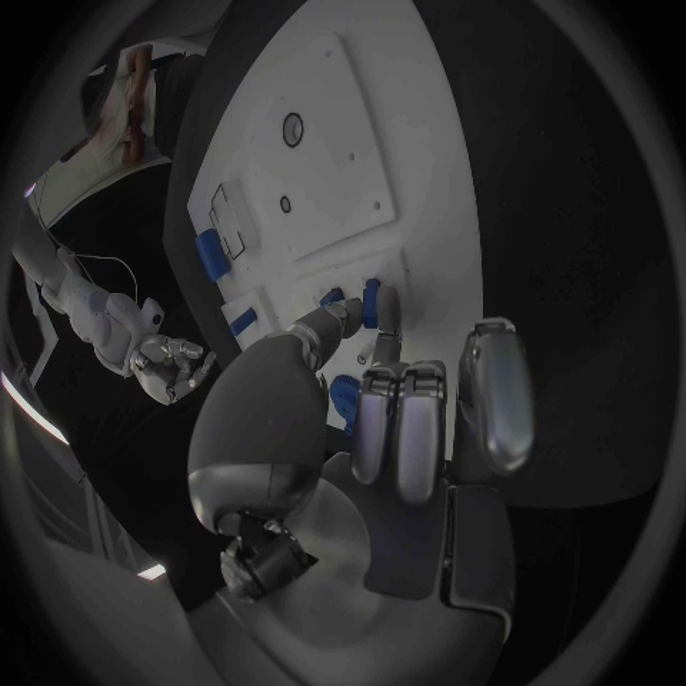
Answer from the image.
Kindly provide the distance between point (239, 185) and point (463, 215). I need it in centimeters.
21.5 cm
Kindly provide the distance between point (332, 137) and point (182, 352). I need it in centimeters.
35.4 cm
Kindly provide the distance between point (408, 233) and point (459, 336). I need it in centimeters.
7.1 cm
Find the depth of point (463, 215). I need it in centimeters.
9.4 cm
